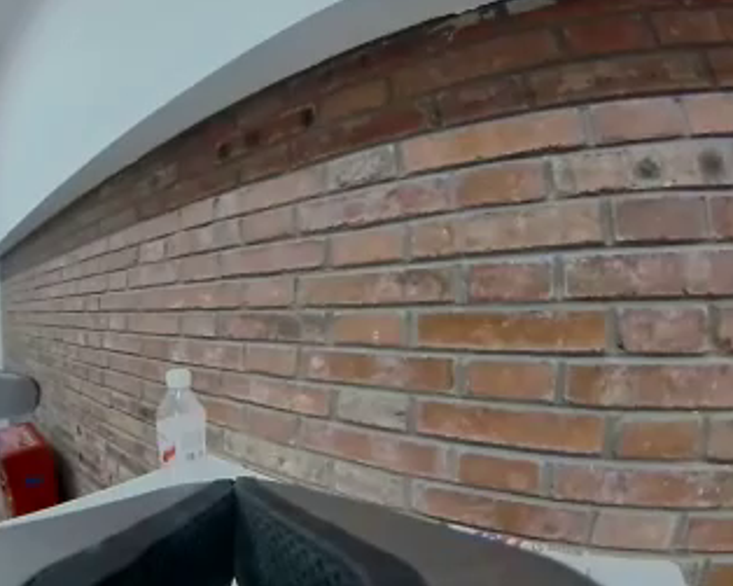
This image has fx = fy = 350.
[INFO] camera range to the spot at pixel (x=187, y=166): 27in
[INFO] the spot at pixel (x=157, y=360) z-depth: 28in
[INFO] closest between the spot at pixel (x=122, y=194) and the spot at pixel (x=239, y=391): The spot at pixel (x=239, y=391)
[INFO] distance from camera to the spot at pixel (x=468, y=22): 18in
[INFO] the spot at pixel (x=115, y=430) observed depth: 32in
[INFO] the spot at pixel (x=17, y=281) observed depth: 51in
